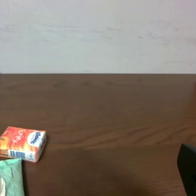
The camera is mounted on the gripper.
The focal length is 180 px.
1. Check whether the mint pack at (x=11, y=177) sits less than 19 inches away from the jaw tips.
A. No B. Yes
B. Yes
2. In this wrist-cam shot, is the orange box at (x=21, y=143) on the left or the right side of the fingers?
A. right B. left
B. left
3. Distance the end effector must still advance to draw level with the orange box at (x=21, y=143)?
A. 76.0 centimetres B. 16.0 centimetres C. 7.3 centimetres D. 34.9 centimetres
B. 16.0 centimetres
